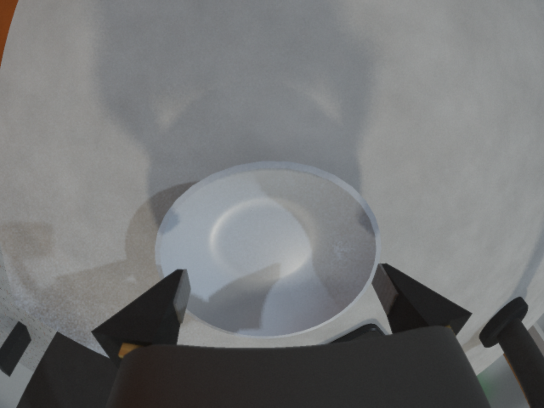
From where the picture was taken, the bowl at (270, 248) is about 15 centimetres away.
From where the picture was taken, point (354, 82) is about 12 centimetres away.
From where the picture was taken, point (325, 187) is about 12 centimetres away.
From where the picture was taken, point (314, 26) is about 10 centimetres away.
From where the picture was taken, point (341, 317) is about 20 centimetres away.
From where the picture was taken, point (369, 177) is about 14 centimetres away.
